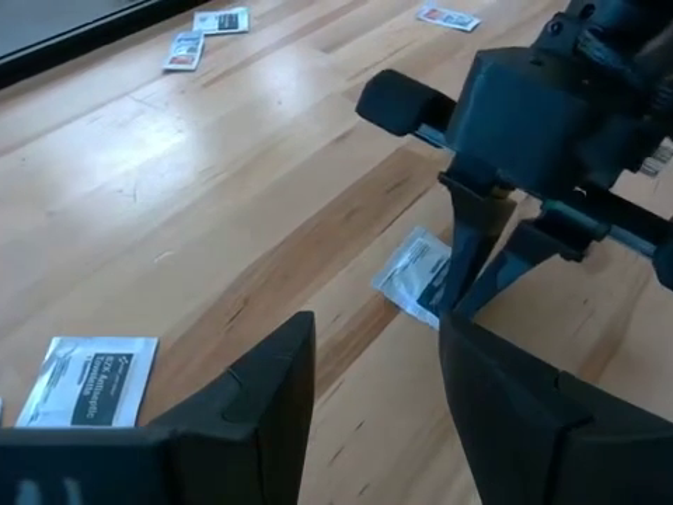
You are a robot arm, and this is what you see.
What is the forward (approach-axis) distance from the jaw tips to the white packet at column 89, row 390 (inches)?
3.5 in along the approach axis.
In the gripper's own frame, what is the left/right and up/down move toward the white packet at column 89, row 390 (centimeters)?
Shift 13.6 cm to the left and 8.4 cm down.
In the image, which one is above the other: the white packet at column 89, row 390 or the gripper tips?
In the image, the gripper tips are above the white packet at column 89, row 390.
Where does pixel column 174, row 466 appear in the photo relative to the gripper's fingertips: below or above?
Pixel column 174, row 466 appears below the gripper's fingertips in the photo.
